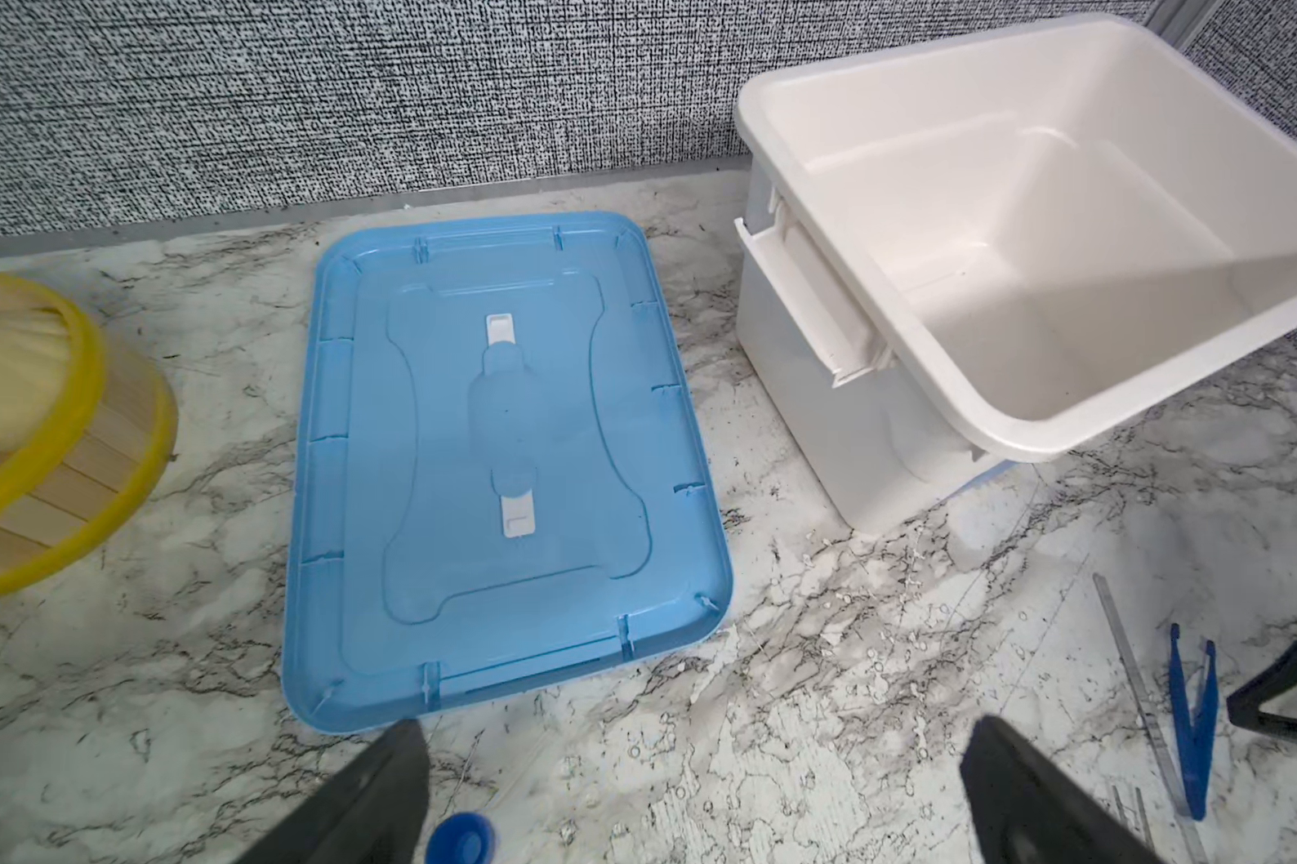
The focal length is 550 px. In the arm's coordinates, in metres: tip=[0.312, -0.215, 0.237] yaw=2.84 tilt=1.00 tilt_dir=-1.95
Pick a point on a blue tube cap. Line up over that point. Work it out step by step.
Blue tube cap: at (460, 848)
Going straight down, the gripper lands at: (635, 771)
Offset right in the image ~ -0.051 m
Offset up in the image ~ -0.018 m
Image right, in the arm's axes = (cos(yaw), sin(yaw)) = (cos(2.84), sin(2.84)) = (-0.955, 0.297)
Image up, in the arm's axes = (-sin(yaw), cos(yaw)) = (-0.297, -0.955)
Move = offset right * image right + offset up * image up = -0.051 * (-0.955, 0.297) + (-0.018) * (-0.297, -0.955) = (0.054, 0.002) m
New position = tip + move = (0.312, -0.215) + (0.054, 0.002) = (0.366, -0.213) m
Distance to move = sqrt(0.054**2 + 0.002**2) = 0.054 m
Lined up to begin with (within 0.02 m)? 0.054 >= 0.02, so no
